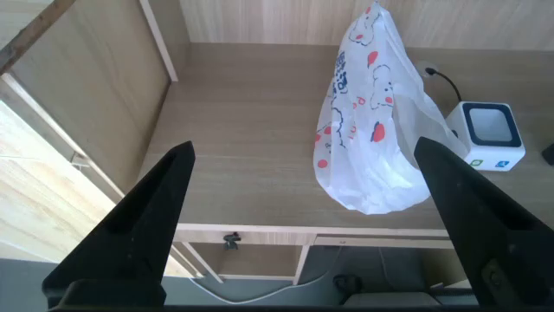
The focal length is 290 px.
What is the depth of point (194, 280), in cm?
106.9
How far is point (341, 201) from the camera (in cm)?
44.5
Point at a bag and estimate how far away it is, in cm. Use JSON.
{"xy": [379, 113], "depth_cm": 40.8}
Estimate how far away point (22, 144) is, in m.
0.361
